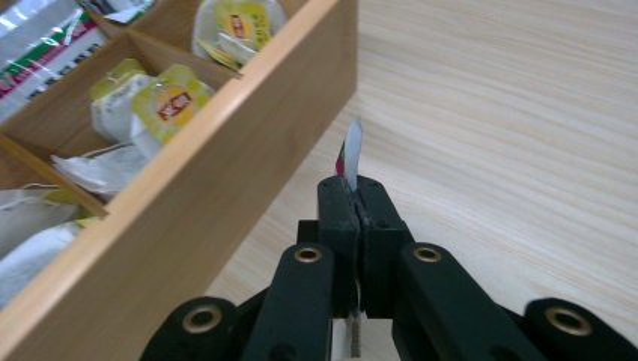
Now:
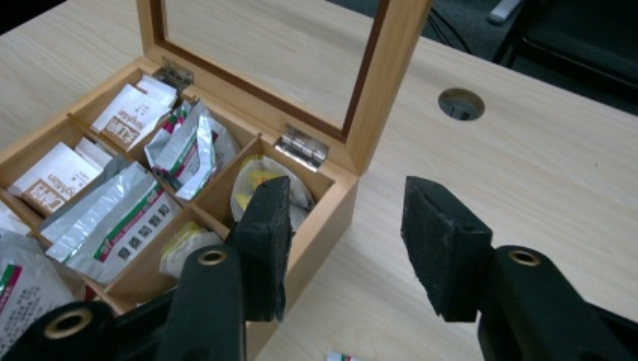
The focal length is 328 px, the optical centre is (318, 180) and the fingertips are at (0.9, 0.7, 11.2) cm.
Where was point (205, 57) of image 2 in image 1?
out of view
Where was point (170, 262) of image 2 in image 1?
[107, 112]
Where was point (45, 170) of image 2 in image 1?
out of view
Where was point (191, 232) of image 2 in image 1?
[133, 72]
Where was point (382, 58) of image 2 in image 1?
out of view
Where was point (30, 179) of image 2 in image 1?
out of view
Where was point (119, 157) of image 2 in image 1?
out of view
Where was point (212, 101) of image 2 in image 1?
out of view
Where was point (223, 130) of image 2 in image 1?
out of view
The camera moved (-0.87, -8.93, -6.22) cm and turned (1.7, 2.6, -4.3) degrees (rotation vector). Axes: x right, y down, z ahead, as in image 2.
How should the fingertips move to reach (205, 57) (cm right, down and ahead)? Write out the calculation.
Match in image 1: out of view, so can't triangulate
Depth ≈ 26.6 cm
Right of the camera = (x − centre x) × depth ÷ focal length = (205 − 318) × 26.6 ÷ 328 = -9.2 cm
Down from the camera = (y − centre y) × depth ÷ focal length = (57 − 180) × 26.6 ÷ 328 = -10.0 cm
Offset = (right, down, depth) − fingertips = (-9.2, -10.0, 26.6) − (0.9, 0.7, 11.2) = (-10.1, -10.7, 15.4) cm
Would the fingertips close on that exact spot? no
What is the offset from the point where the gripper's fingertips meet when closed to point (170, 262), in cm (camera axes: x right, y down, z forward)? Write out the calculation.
Match in image 1: (107, 112)
Lens distortion: small
Without the rotation = (107, 112) rotated by (-1.7, -2.6, 4.3) degrees = (92, 104)
Parallax in y = 104 − 262 = -158 px
Pixels from centre = 104 − 180 = -76 px
Depth = (focal length × move down − pixels from centre × move ahead) ÷ parallax = (328 × (-8.93) − (-76) × (-6.22)) ÷ (-158) = (-2929.04 − 472.72) ÷ (-158) = -3401.76 ÷ (-158) = 21.5 cm
Right of the camera = (x − centre x) × depth ÷ focal length = (170 − 318) × 21.5 ÷ 328 = -9.7 cm
Down from the camera = (y − centre y) × depth ÷ focal length = (262 − 180) × 21.5 ÷ 328 = 5.4 cm
Offset = (right, down, depth) − fingertips = (-9.7, 5.4, 21.5) − (0.9, 0.7, 11.2) = (-10.6, 4.7, 10.3) cm
Would the fingertips close on that exact spot? no
